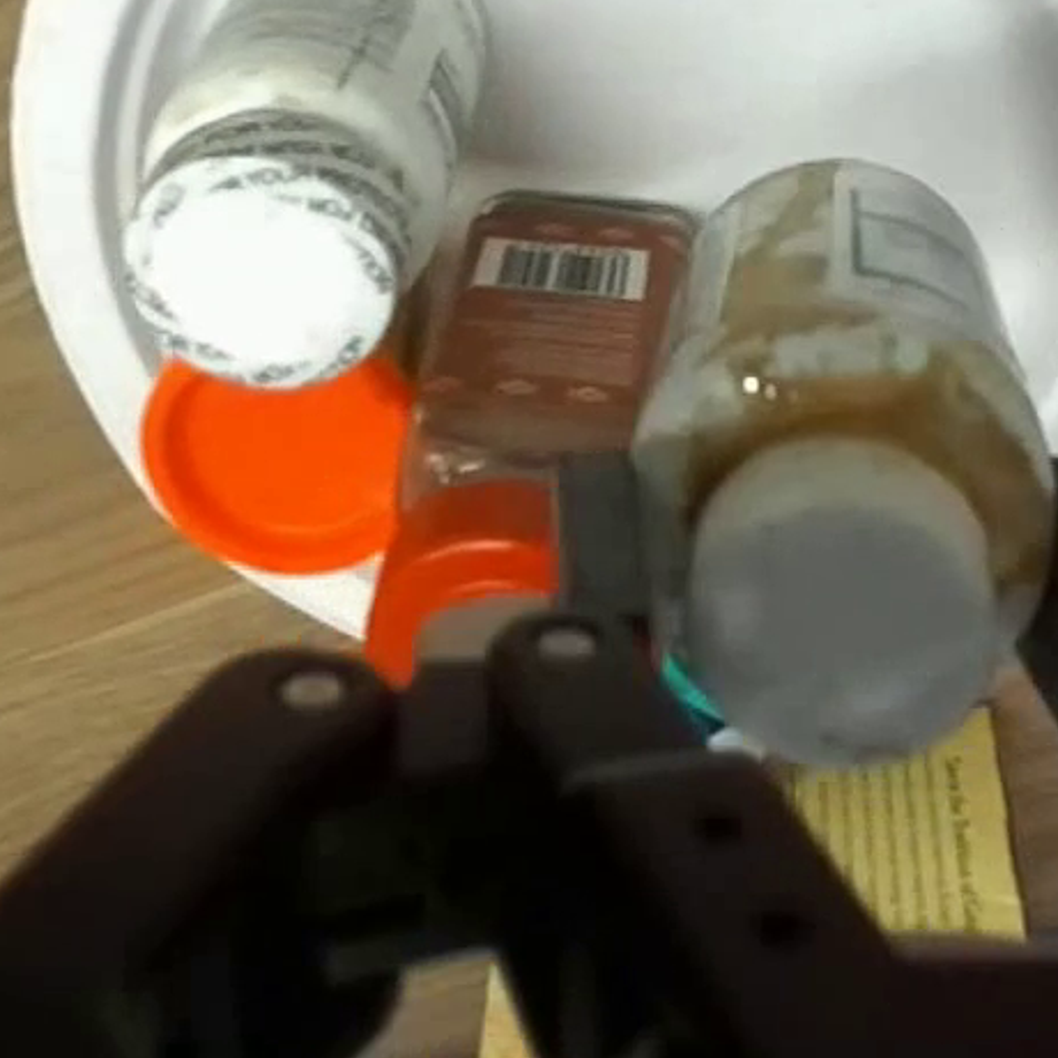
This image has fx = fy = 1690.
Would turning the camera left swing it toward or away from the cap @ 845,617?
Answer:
Away from
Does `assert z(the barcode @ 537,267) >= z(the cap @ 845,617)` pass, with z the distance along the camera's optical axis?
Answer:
Yes
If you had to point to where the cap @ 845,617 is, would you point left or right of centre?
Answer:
Right
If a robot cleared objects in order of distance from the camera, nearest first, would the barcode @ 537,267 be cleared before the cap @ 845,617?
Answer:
No
